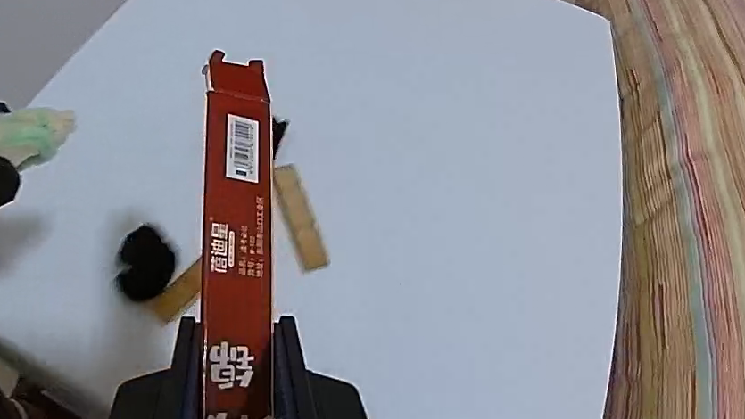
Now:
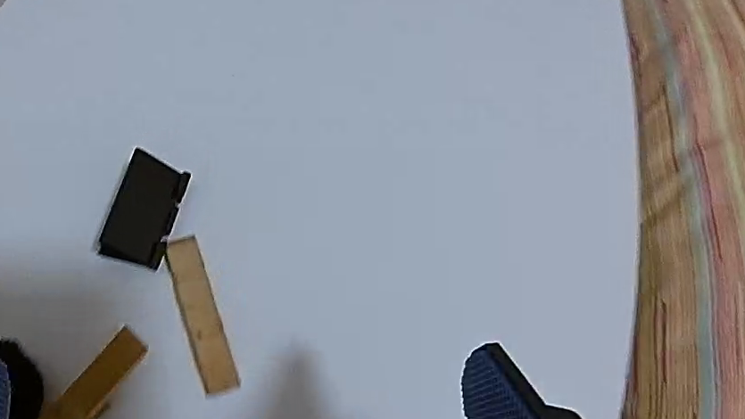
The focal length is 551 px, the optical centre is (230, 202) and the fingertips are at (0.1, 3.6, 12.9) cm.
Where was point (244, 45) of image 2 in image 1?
[320, 44]
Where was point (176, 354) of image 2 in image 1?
[279, 239]
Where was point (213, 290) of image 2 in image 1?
[306, 199]
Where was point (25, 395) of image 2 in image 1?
[157, 272]
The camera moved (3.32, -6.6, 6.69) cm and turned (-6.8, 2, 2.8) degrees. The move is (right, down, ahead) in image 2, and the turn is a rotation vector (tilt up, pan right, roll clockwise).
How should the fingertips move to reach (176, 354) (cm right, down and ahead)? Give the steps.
Match in image 1: (279, 239)
Lens distortion: small
With the camera's turn undone = (279, 239) rotated by (6.8, -2, -2.8) degrees = (260, 172)
Shift in y = 172 - 354 = -182 px
Pixels from centre = 172 - 202 = -30 px
Depth = (focal length · move down - pixels from centre · move ahead) / shift = (551 · (-6.6) - (-30) · 6.69) / (-182) = (-3636.6 - (-200.7)) / (-182) = -3435.9 / (-182) = 18.9 cm
Right of the camera ≈ -1.9 cm
Down from the camera ≈ 5.4 cm
Offset = (right, down, depth) - fingertips = (-1.9, 5.4, 18.9) - (0.1, 3.6, 12.9) = (-2.0, 1.8, 6.0) cm
If I closed now, would that point be between the fingertips? no
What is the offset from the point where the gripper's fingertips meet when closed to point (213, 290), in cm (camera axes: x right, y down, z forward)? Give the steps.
Match in image 1: (306, 199)
Lens distortion: small
With the camera's turn undone = (306, 199) rotated by (6.8, -2, -2.8) degrees = (285, 130)
Shift in y = 130 - 290 = -160 px
Pixels from centre = 130 - 202 = -72 px
Depth = (focal length · move down - pixels from centre · move ahead) / shift = (551 · (-6.6) - (-72) · 6.69) / (-160) = (-3636.6 - (-481.68)) / (-160) = -3154.92 / (-160) = 19.7 cm
Right of the camera = (x - centre x) · depth / focal length = (213 - 230) · 19.7 / 551 = -0.6 cm
Down from the camera = (y - centre y) · depth / focal length = (290 - 202) · 19.7 / 551 = 3.1 cm
Offset = (right, down, depth) - fingertips = (-0.6, 3.1, 19.7) - (0.1, 3.6, 12.9) = (-0.7, -0.5, 6.8) cm
If I closed now, would that point be between the fingertips? no
